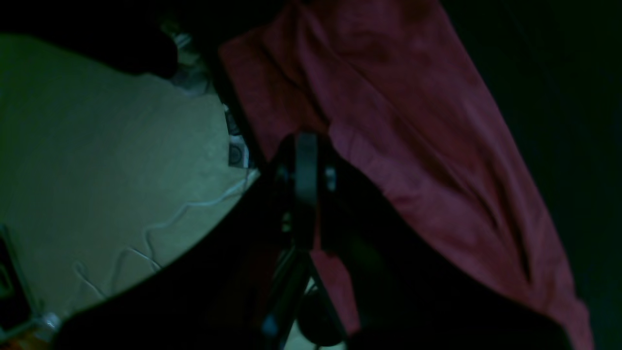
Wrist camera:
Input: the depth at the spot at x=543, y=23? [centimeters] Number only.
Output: 19.5
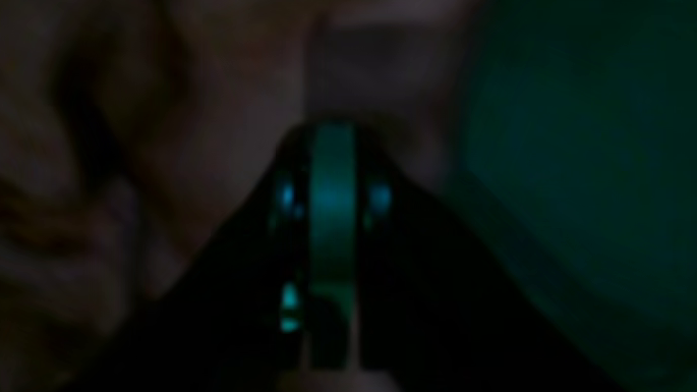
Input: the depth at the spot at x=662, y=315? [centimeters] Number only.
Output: 14.8
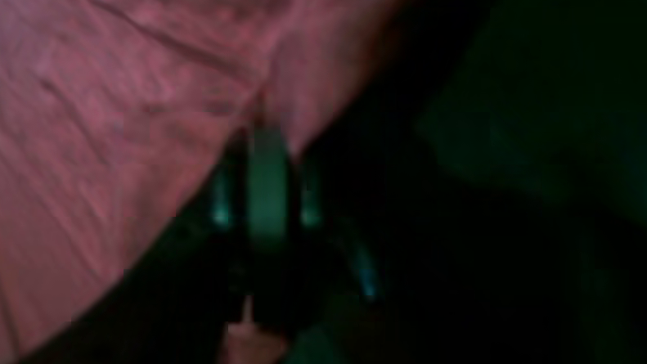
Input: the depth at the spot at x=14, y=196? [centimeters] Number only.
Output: 24.5
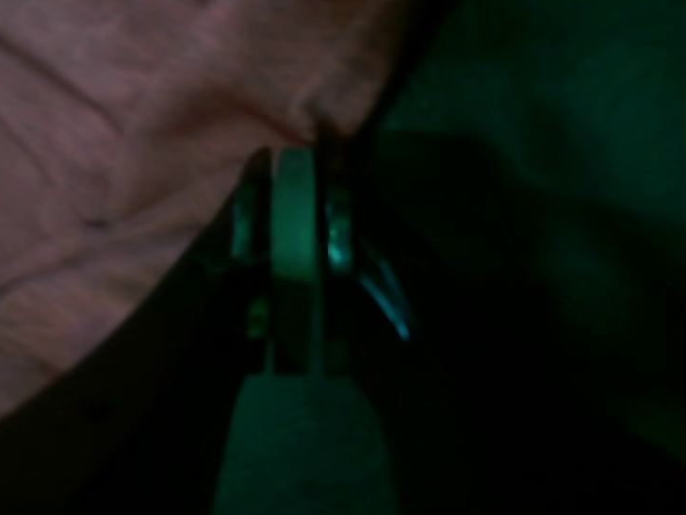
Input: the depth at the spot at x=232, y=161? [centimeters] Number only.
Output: 14.4
